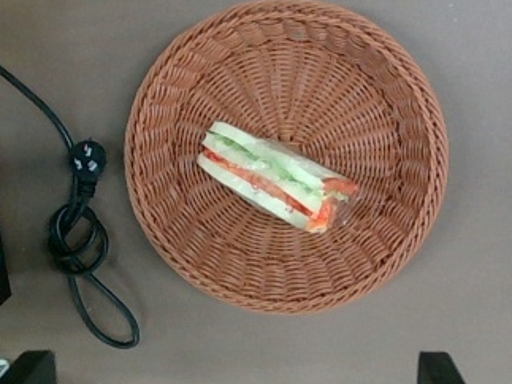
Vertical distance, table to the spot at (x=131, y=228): 0 mm.
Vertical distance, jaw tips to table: 449 mm.
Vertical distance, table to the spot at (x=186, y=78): 29 mm.
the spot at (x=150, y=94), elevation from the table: 53 mm.
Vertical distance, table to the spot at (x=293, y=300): 49 mm.
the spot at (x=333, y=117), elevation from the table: 16 mm.
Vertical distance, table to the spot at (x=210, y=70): 16 mm.
